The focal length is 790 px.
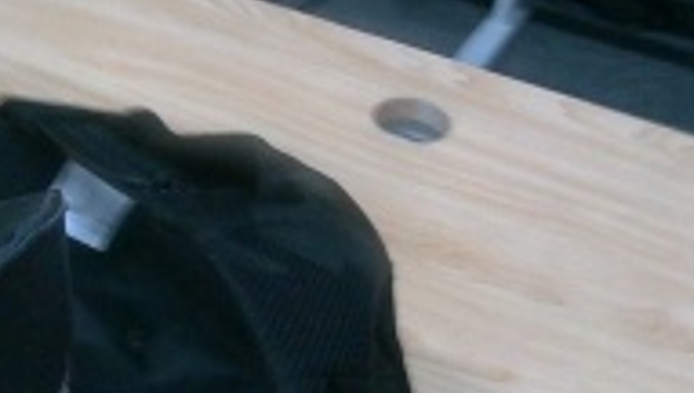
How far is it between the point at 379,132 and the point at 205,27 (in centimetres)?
16.8

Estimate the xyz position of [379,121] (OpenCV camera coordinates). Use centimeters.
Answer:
(2.0, -4.7, 50.3)

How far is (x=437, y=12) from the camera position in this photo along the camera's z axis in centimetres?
192.8

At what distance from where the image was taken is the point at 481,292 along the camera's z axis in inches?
15.78

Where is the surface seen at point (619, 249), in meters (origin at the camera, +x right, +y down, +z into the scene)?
(0.148, 0.029, 0.436)

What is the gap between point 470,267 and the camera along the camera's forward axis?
413 mm

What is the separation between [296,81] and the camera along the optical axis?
0.53 metres

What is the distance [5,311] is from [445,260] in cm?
35.1

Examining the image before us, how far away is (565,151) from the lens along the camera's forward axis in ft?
1.65

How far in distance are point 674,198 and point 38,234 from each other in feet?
1.50

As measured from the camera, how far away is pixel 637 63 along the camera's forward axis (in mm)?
1845

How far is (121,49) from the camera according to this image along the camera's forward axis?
537 mm

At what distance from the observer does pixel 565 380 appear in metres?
0.36

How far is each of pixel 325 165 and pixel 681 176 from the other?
22.1cm

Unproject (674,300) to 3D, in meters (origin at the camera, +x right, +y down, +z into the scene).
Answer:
(0.168, 0.053, 0.412)

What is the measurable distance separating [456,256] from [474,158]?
8.8cm

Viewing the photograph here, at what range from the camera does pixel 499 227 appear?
43.9cm

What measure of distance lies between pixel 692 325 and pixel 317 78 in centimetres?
27.5
